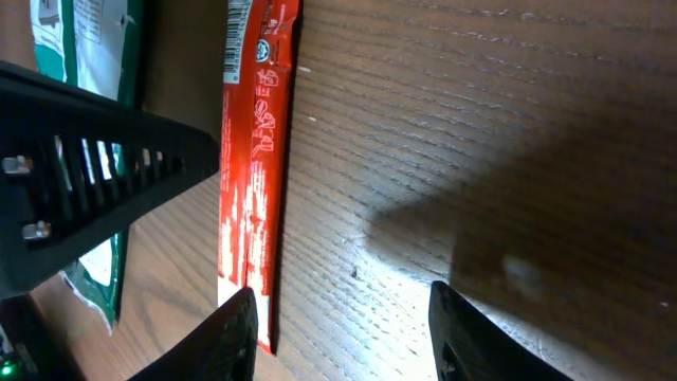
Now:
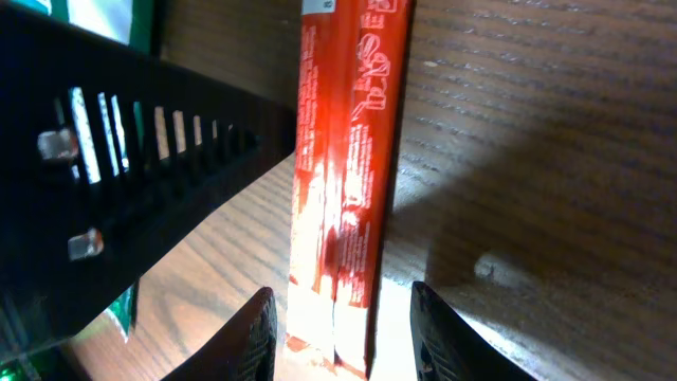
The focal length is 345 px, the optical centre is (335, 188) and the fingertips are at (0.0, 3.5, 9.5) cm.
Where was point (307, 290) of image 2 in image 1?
[228, 281]
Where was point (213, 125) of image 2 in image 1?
[146, 154]
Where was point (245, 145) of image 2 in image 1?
[173, 167]
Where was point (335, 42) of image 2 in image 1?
[240, 103]
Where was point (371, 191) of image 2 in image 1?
[266, 208]
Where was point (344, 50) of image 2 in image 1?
[246, 109]
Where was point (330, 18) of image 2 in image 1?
[237, 87]
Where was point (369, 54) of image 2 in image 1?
[261, 113]
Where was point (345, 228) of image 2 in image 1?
[250, 234]
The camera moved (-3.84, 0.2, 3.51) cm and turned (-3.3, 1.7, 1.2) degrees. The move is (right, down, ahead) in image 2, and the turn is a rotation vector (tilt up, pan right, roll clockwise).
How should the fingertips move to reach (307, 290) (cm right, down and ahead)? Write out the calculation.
Match in image 1: (228, 281)
Lens distortion: small
With the camera's turn undone = (228, 281) rotated by (3.3, -1.7, -1.2) degrees = (220, 263)
Parallax in x = 220 − 307 = -87 px
Pixels from centre = 220 − 335 = -115 px
Depth = (focal length × move right − pixels from centre × move ahead) ÷ parallax = (345 × (-3.84) − (-115) × 3.51) ÷ (-87) = (-1324.8 − (-403.65)) ÷ (-87) = -921.15 ÷ (-87) = 10.6 cm
Right of the camera = (x − centre x) × depth ÷ focal length = (307 − 335) × 10.6 ÷ 345 = -0.9 cm
Down from the camera = (y − centre y) × depth ÷ focal length = (290 − 188) × 10.6 ÷ 345 = 3.1 cm
Offset = (right, down, depth) − fingertips = (-0.9, 3.1, 10.6) − (0.0, 3.5, 9.5) = (-0.9, -0.4, 1.1) cm
Between the fingers? maybe
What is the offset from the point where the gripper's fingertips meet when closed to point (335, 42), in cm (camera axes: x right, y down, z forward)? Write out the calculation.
Match in image 1: (240, 103)
Lens distortion: small
With the camera's turn undone = (240, 103) rotated by (3.3, -1.7, -1.2) degrees = (225, 83)
Parallax in x = 225 − 335 = -110 px
Pixels from centre = 225 − 335 = -110 px
Depth = (focal length × move right − pixels from centre × move ahead) ÷ parallax = (345 × (-3.84) − (-110) × 3.51) ÷ (-110) = (-1324.8 − (-386.1)) ÷ (-110) = -938.7 ÷ (-110) = 8.5 cm
Right of the camera = (x − centre x) × depth ÷ focal length = (335 − 335) × 8.5 ÷ 345 = 0.0 cm
Down from the camera = (y − centre y) × depth ÷ focal length = (42 − 188) × 8.5 ÷ 345 = -3.6 cm
Offset = (right, down, depth) − fingertips = (0.0, -3.6, 8.5) − (0.0, 3.5, 9.5) = (0.0, -7.1, -1.0) cm
Between the fingers? no
